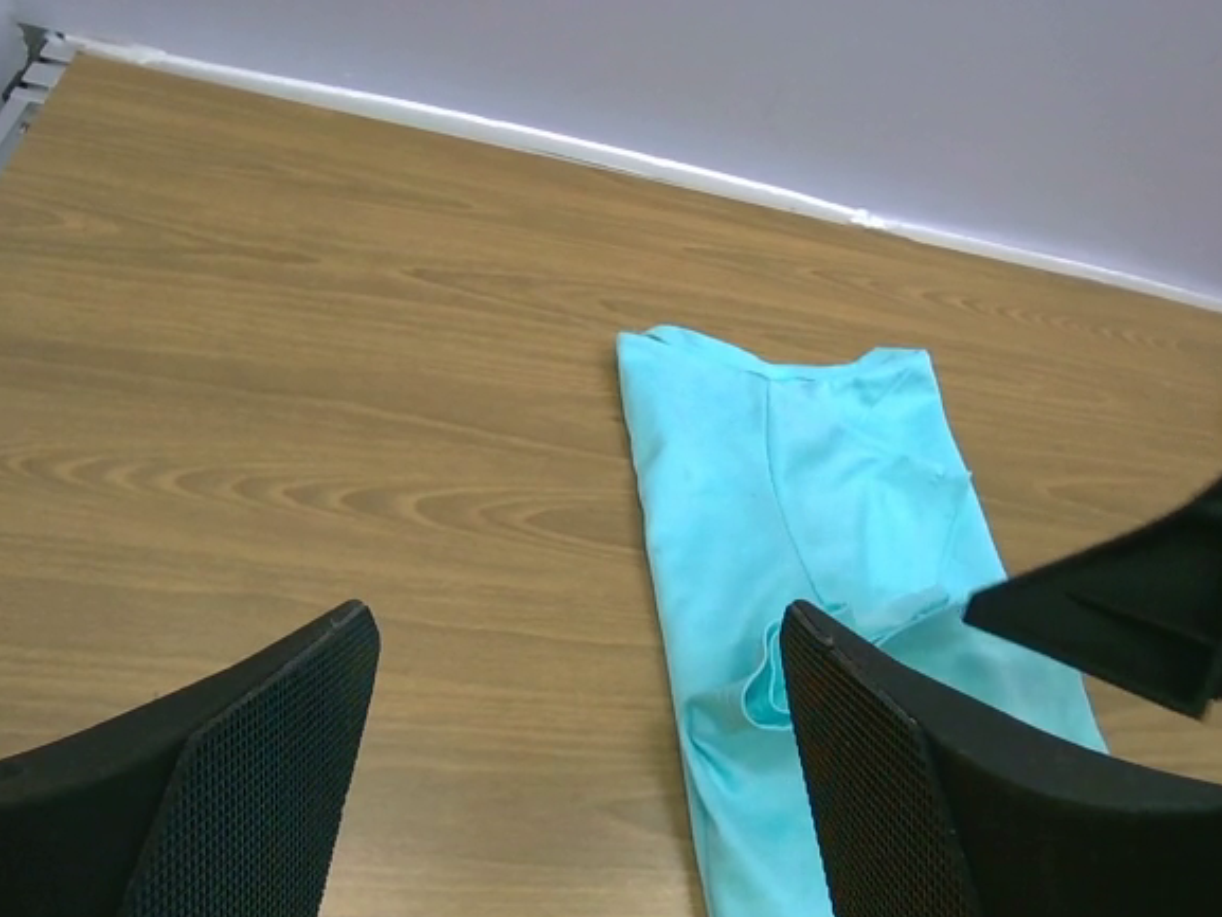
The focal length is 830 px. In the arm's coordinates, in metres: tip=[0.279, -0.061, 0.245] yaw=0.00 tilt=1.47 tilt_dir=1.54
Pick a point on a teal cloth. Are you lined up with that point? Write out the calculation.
Teal cloth: at (812, 486)
Spot straight below the gripper: (452, 873)
Offset right in the image ≈ 0.182 m
Offset up in the image ≈ 0.216 m
Image right, in the arm's axes = (cos(yaw), sin(yaw)) = (cos(0.00), sin(0.00)) = (1.000, 0.000)
Image up, in the arm's axes = (-sin(yaw), cos(yaw)) = (0.000, 1.000)
Move = offset right * image right + offset up * image up = 0.182 * (1.000, 0.000) + 0.216 * (0.000, 1.000) = (0.182, 0.216) m
Goal = tip + move = (0.279, -0.061) + (0.182, 0.216) = (0.461, 0.155) m
Distance to move = sqrt(0.182^2 + 0.216^2) = 0.282 m
Lined up (within 0.02 m)? 0.282 >= 0.02, so no
